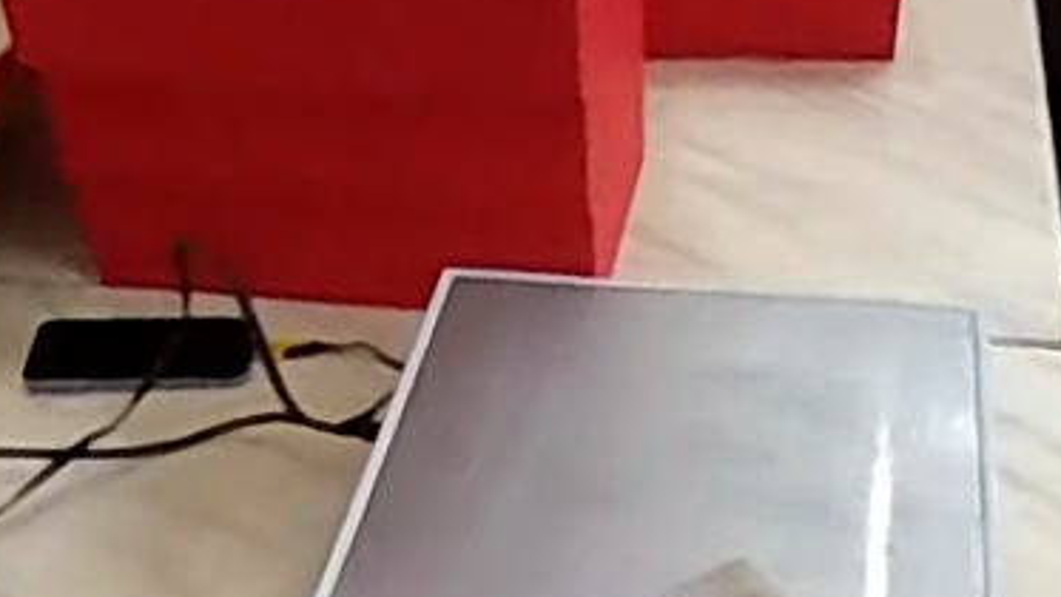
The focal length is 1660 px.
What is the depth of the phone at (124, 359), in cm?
109.6
